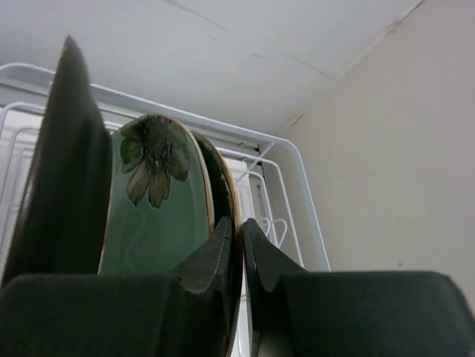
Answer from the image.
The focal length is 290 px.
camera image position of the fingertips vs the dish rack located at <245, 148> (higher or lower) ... lower
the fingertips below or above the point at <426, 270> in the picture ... above
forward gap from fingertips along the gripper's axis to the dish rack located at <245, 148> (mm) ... 289
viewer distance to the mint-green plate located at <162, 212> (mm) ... 196
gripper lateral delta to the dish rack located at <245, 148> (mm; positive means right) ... 10
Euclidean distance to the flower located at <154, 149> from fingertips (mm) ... 95
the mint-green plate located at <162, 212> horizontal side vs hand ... left
